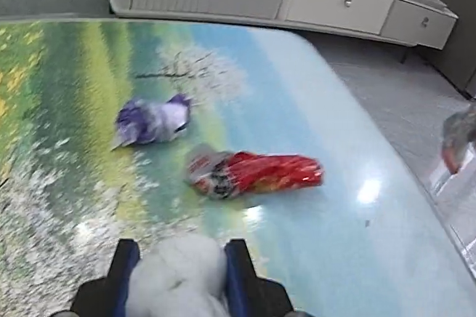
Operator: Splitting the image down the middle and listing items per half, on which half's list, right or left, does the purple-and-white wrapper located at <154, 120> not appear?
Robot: right
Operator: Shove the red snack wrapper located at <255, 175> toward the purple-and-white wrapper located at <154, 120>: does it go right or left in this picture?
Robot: left
